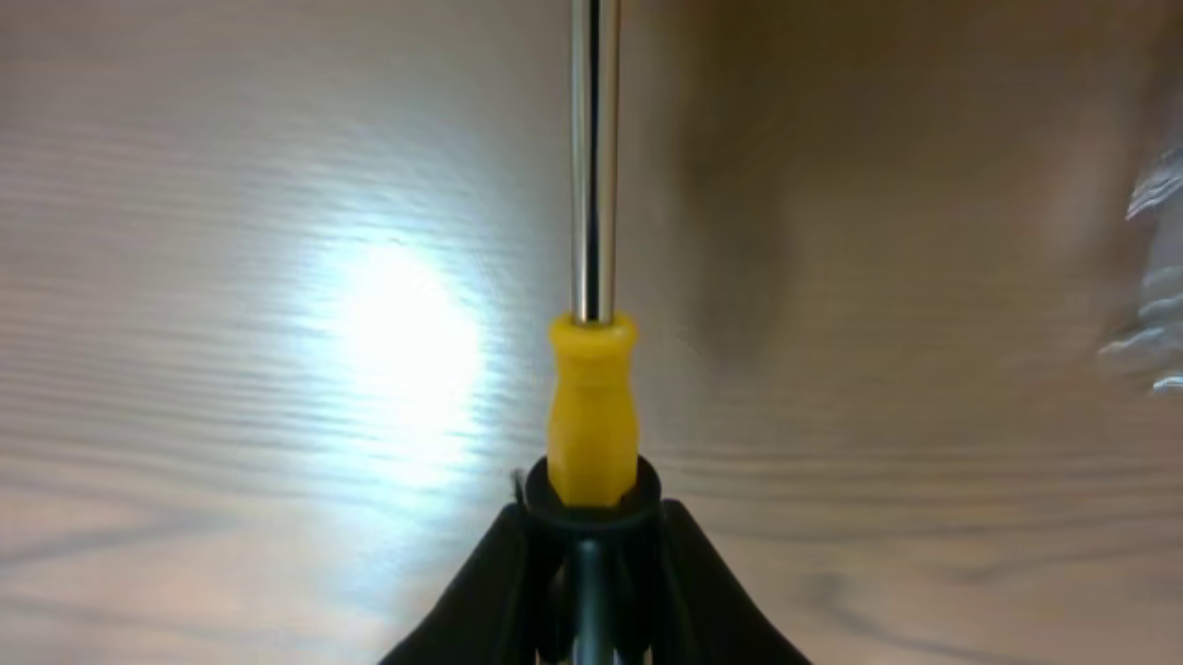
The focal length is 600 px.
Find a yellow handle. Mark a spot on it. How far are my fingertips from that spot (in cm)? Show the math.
Where the fingertips would meet: pixel (584, 550), depth ≈ 9.5 cm
Yellow handle: pixel (594, 414), depth ≈ 7.6 cm
Forward = object depth − fingertip depth = 7.6 − 9.5 = -1.9 cm
Right of the fingertips ≈ 0.1 cm
Down from the fingertips ≈ -2.4 cm
Total distance = √(forward² + right² + down²) = √((-1.9)² + 0.1² + (-2.4)²) = 3.1 cm
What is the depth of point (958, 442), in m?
0.183
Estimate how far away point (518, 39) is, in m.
0.134
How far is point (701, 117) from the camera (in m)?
0.141
